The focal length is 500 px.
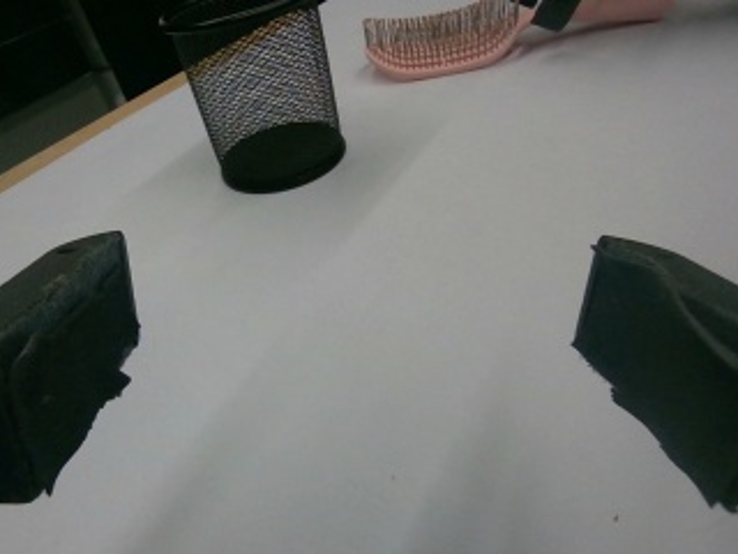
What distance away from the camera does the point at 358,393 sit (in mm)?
180

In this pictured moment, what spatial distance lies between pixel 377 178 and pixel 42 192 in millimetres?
255

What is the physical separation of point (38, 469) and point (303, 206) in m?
0.227

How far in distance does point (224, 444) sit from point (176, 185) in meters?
0.212

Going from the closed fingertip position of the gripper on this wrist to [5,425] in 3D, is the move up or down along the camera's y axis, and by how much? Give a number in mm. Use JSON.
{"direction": "down", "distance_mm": 24}

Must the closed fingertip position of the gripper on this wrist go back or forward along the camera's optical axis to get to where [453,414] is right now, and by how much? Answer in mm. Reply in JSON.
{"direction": "forward", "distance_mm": 61}

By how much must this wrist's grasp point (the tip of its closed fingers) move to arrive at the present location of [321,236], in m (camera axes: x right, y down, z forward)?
(-0.019, -0.016, 0.150)

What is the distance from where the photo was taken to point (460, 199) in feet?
0.867

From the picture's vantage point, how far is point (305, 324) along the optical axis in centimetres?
21.1

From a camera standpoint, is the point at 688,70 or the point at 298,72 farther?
the point at 688,70

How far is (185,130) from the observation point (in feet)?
1.297

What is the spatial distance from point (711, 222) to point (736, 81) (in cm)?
14.9

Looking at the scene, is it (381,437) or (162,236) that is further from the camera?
(162,236)

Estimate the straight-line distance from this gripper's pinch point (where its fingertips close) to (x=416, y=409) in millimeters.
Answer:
84

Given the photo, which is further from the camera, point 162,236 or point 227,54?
point 162,236

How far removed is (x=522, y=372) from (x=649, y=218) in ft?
0.351

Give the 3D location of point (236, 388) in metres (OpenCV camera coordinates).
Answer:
(-0.051, 0.043, 0.189)

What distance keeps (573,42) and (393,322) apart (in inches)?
12.51

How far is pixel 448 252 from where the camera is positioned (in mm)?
234

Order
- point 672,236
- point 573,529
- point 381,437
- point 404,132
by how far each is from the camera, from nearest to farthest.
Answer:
point 573,529
point 381,437
point 672,236
point 404,132

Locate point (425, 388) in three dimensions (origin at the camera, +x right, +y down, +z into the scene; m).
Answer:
(0.019, 0.039, 0.178)

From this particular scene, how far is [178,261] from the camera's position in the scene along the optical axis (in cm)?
25.9

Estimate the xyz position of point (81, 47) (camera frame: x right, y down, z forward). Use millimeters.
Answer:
(-968, -776, 1596)

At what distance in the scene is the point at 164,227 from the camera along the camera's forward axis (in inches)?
11.32

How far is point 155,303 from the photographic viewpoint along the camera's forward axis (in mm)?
236

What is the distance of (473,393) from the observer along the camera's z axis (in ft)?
0.572

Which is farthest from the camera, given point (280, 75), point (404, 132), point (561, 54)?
point (561, 54)
